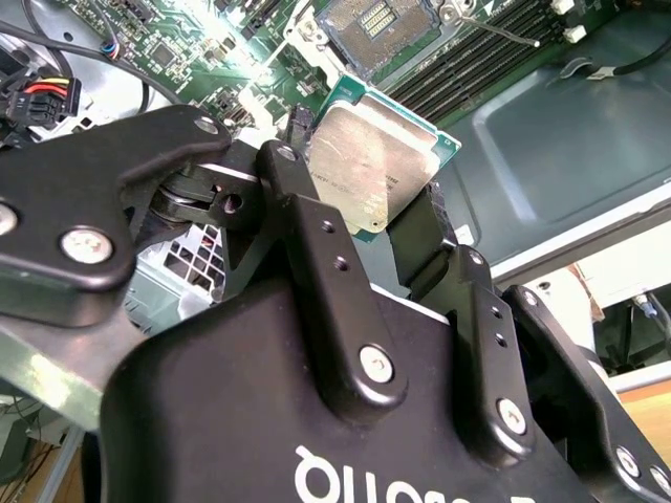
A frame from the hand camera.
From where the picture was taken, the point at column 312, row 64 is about 26.1 centimeters away.
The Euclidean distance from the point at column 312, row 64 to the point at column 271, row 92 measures 4.1 centimeters.
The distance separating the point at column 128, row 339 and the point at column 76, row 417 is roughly 1.4 centimeters.
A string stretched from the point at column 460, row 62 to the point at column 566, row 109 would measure 7.3 centimeters.
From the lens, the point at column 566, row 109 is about 24.0 centimeters away.
